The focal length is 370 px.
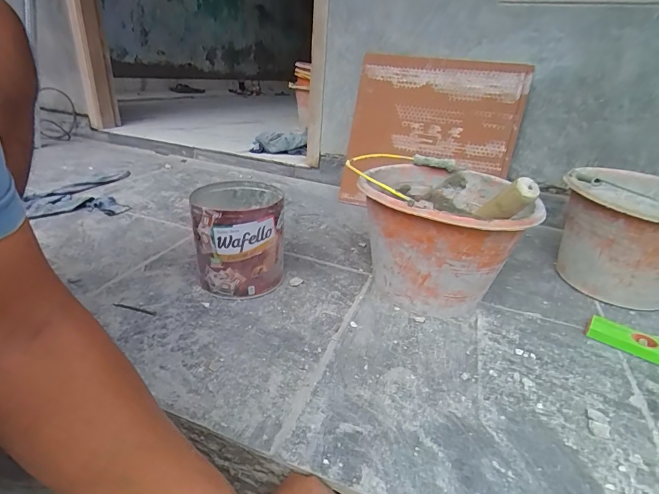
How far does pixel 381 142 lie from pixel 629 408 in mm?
841

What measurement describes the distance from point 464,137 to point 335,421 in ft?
2.52

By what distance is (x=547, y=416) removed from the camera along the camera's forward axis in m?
0.45

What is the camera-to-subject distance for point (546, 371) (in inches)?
20.50

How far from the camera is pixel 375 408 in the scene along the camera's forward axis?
0.45 metres

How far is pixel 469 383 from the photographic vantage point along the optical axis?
0.49 meters

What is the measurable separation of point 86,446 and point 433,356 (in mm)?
418

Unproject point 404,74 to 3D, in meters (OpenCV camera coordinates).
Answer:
(0.193, -0.444, 0.961)

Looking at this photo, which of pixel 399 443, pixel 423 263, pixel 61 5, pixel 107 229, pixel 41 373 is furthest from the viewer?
pixel 61 5

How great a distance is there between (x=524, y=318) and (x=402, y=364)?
26.0cm

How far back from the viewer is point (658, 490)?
38.2cm

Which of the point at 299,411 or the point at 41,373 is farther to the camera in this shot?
the point at 299,411

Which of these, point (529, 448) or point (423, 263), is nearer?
point (529, 448)

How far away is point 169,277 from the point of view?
2.187 feet

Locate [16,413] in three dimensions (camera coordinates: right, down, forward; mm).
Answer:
(-201, 107, 240)

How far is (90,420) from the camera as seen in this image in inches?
10.04

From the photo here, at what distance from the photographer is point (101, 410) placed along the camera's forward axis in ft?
0.85

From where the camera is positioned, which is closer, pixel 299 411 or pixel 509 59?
pixel 299 411

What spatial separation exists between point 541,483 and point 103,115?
1802 mm

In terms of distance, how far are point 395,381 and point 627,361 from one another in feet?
1.20

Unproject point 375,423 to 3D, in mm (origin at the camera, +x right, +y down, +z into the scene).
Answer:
(53, 202, 428)

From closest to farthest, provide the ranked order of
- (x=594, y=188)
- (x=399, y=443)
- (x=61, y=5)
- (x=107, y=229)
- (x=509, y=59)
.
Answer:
(x=399, y=443), (x=594, y=188), (x=107, y=229), (x=509, y=59), (x=61, y=5)

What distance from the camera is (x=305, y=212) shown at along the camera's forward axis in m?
0.98
